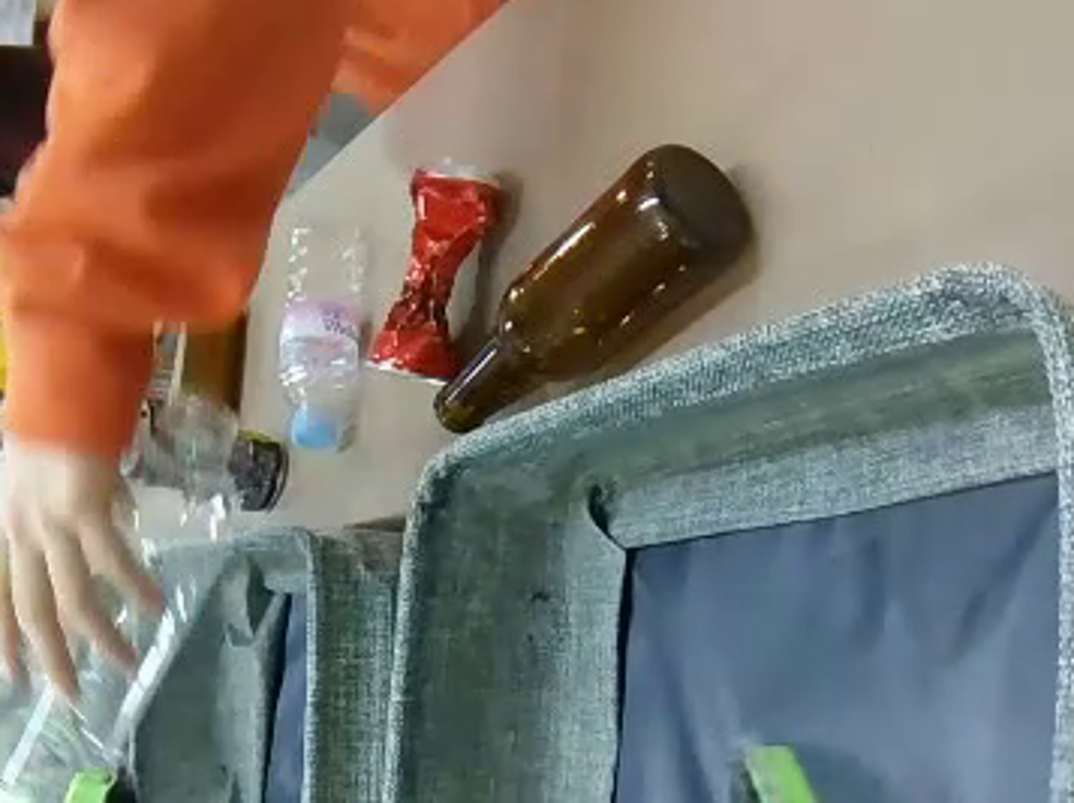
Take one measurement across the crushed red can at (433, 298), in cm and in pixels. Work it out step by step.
Physical span ≈ 12.0 cm
Endpoints: (416, 373), (466, 165)
Span in pixels = √((466 − 416)² + (373 − 165)²) = 214 px
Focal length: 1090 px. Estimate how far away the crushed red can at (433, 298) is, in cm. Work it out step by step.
Depth = focal length × physical span ÷ span in pixels = 1090 × 12.0 ÷ 214 = 61.1 cm
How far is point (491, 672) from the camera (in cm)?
45.0
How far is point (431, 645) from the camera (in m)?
0.434
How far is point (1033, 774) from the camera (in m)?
0.257
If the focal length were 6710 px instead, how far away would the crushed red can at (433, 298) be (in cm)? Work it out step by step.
Depth = focal length × physical span ÷ span in pixels = 6710 × 12.0 ÷ 214 = 376.3 cm
